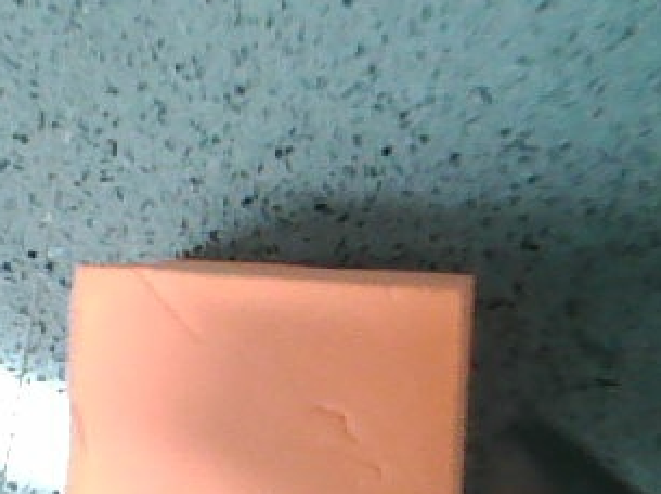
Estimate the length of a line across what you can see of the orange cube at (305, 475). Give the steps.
Real size: about 6.0 cm
Edges: (69, 462), (461, 484)
Size in pixels = sqrt((461 - 69)^2 + (484 - 462)^2) = 393 px
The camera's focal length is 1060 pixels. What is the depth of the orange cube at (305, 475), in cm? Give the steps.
Distance from the camera = focal length * real size / size in pixels = 1060 * 6.0 / 393 = 16.2 cm
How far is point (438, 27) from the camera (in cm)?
21.4
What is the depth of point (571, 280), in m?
0.206
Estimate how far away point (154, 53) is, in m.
0.231
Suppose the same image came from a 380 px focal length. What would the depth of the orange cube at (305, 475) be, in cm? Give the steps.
Distance from the camera = focal length * real size / size in pixels = 380 * 6.0 / 393 = 5.8 cm
